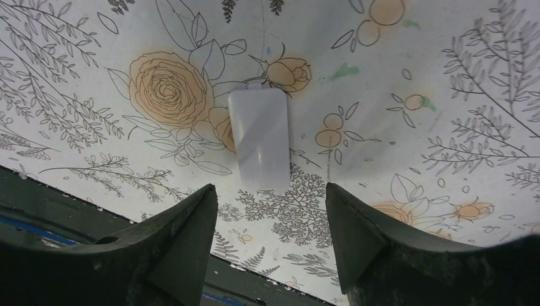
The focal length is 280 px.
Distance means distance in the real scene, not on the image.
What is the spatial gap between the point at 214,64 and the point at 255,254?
0.15 meters

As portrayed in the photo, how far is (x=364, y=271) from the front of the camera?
8.7 centimetres

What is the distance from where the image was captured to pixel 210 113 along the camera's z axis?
135 millimetres

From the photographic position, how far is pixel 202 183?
0.17 metres

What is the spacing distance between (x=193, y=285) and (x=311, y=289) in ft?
0.53

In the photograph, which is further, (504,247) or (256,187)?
(256,187)

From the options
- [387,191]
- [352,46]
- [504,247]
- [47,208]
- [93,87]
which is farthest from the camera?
[47,208]

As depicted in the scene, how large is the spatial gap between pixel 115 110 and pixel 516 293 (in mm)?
157

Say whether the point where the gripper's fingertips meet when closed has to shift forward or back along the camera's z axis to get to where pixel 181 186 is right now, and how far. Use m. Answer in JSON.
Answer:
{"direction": "forward", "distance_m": 0.021}

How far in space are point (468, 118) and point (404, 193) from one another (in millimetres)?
53

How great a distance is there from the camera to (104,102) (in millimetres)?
136

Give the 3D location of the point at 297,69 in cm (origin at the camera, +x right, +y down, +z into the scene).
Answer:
(1.1, -3.7, 11.8)

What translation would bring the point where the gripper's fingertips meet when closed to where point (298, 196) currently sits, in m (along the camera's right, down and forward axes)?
(0.017, 0.006, 0.019)

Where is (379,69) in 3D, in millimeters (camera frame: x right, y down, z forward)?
(45, -36, 115)

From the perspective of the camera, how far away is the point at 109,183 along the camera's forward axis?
0.17 m

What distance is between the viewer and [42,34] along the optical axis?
0.384ft

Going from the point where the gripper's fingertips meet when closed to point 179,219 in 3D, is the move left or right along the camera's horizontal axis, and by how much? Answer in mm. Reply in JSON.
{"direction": "left", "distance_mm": 31}

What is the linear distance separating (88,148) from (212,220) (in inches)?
3.38

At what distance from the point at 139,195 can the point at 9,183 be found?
88 millimetres

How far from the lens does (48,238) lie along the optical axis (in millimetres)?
215

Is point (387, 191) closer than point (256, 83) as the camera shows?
No

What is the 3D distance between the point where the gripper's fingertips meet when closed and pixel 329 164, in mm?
35

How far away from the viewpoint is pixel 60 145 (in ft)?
0.51

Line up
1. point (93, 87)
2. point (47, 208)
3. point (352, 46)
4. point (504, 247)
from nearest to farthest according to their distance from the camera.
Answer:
point (504, 247), point (352, 46), point (93, 87), point (47, 208)

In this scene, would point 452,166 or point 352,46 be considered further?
point 452,166

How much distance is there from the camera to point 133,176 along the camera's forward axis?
0.553 feet

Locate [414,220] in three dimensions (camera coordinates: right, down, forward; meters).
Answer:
(0.090, 0.041, 0.174)
